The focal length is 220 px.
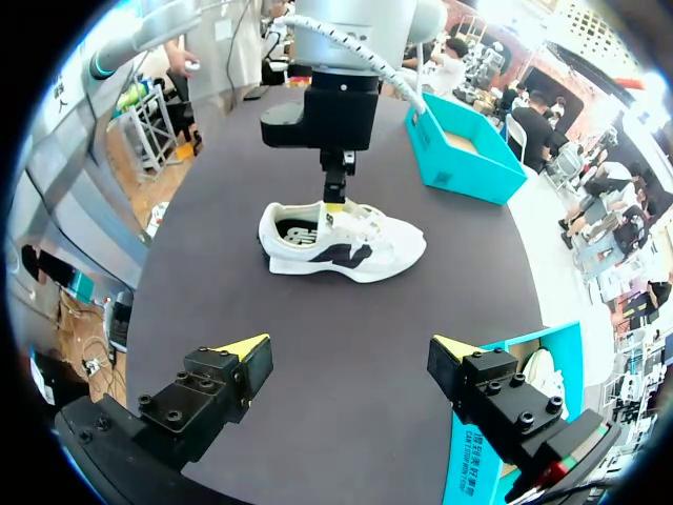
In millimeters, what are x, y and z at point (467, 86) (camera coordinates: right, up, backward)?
(2397, 3566, -3076)

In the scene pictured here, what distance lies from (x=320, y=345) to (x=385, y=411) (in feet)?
0.516

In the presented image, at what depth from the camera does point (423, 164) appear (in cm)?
53.8

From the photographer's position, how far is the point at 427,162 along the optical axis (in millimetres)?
516

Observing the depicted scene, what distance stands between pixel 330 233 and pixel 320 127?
15.8cm

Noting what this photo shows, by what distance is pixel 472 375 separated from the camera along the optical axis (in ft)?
0.212

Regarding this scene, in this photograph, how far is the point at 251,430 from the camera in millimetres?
246

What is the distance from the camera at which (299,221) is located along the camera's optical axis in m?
0.358

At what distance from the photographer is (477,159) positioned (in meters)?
0.432

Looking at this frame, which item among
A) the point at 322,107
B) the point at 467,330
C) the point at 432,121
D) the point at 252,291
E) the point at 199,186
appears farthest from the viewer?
the point at 432,121

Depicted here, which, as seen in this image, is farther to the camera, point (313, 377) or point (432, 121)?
point (432, 121)

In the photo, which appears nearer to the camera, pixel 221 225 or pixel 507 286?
pixel 221 225

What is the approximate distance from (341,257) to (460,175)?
0.389 m

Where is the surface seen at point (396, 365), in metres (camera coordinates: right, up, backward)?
(0.075, -0.178, -0.334)

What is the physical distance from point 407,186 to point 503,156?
1.282ft

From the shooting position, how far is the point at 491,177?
18.71 inches

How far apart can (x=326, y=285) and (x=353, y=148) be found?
0.242m

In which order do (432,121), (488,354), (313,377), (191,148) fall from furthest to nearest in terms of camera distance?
(191,148) → (432,121) → (313,377) → (488,354)

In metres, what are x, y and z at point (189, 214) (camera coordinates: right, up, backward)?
(-0.363, 0.100, -0.393)

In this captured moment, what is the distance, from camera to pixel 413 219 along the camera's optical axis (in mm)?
477

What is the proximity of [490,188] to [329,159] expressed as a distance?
52.1 centimetres

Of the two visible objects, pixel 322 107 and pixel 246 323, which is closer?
pixel 322 107

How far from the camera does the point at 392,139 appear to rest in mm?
615
